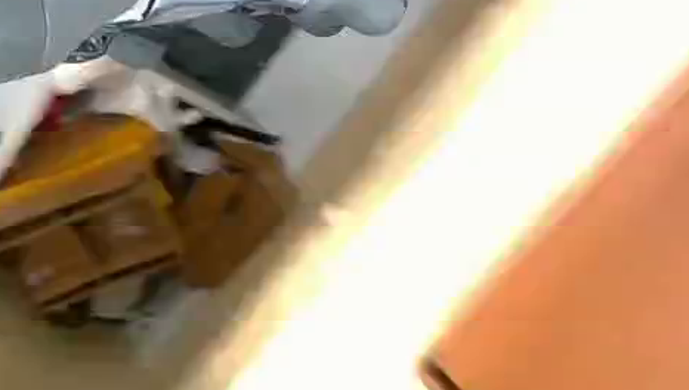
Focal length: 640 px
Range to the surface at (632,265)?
~0.195 m
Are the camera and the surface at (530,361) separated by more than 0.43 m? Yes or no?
No
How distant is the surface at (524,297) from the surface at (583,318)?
~0.018 m
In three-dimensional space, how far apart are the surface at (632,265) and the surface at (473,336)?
~0.050 m
